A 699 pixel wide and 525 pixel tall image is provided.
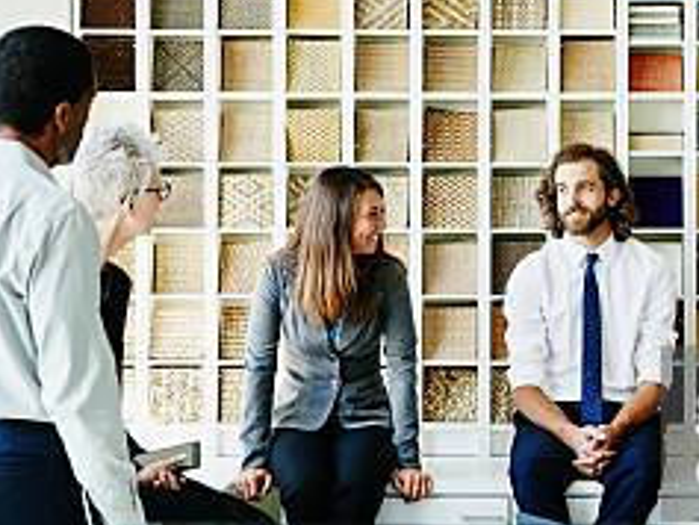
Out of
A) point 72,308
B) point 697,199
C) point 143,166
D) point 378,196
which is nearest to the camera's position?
point 72,308

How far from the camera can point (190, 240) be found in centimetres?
644

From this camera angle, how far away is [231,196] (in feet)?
21.0

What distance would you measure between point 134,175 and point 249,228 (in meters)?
2.61

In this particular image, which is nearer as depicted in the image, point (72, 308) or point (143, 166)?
point (72, 308)

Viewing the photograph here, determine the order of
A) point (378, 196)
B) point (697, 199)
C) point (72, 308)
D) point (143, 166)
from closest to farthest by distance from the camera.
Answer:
1. point (72, 308)
2. point (143, 166)
3. point (378, 196)
4. point (697, 199)

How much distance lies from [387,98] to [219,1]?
2.19 feet

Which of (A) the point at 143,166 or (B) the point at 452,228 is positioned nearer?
(A) the point at 143,166

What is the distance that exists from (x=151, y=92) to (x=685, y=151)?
1.84 meters

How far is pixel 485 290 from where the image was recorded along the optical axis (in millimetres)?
6321

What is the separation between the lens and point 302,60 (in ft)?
21.0

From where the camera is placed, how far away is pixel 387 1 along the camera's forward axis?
6.35 metres

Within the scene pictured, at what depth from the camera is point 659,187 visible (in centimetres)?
627

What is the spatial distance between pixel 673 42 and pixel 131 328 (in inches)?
82.7

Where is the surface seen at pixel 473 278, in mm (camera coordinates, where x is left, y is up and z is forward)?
(-428, -56, 6371)

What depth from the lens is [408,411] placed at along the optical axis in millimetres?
4803

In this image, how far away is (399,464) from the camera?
486 centimetres

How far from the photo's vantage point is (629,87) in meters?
6.24

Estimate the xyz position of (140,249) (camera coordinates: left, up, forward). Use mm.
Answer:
(715, 46, 6422)

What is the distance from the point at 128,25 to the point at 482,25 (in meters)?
1.21

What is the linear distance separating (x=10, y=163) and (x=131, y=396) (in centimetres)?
357

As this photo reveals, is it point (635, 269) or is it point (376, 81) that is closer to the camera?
point (635, 269)

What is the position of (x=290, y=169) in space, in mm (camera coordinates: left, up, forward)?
(201, 320, 6392)
